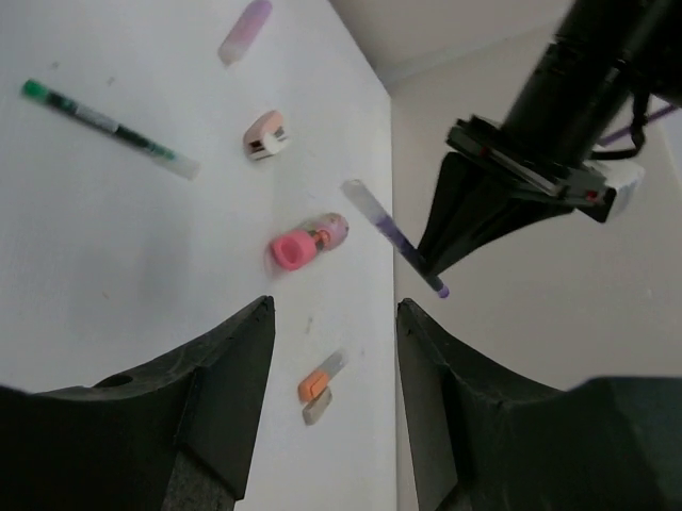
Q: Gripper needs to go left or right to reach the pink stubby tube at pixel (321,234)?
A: Left, judging by the image.
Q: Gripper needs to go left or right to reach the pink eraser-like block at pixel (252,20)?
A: Left, judging by the image.
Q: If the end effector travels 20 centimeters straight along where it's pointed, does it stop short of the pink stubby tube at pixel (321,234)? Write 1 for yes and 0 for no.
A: 1
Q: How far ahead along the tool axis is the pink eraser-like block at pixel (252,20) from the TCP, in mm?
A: 420 millimeters along the approach axis.
